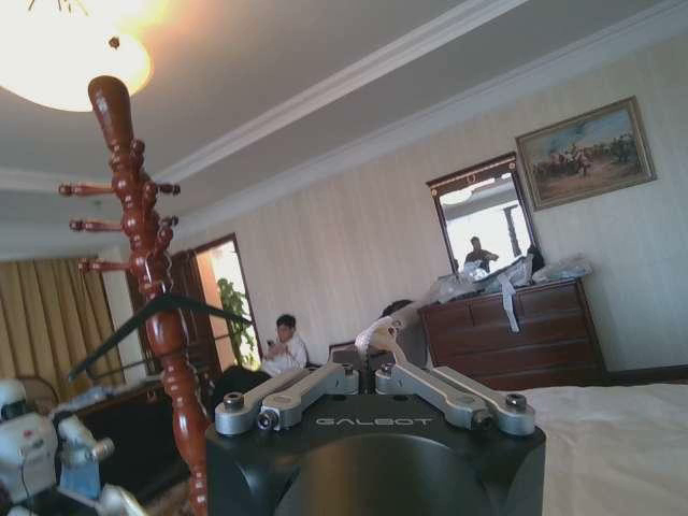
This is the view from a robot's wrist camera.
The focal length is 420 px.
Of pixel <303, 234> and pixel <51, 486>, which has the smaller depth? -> pixel <51, 486>
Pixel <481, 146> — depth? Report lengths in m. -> 3.49 m
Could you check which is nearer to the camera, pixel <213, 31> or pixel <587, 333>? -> pixel <213, 31>
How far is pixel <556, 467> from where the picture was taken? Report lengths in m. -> 1.05 m
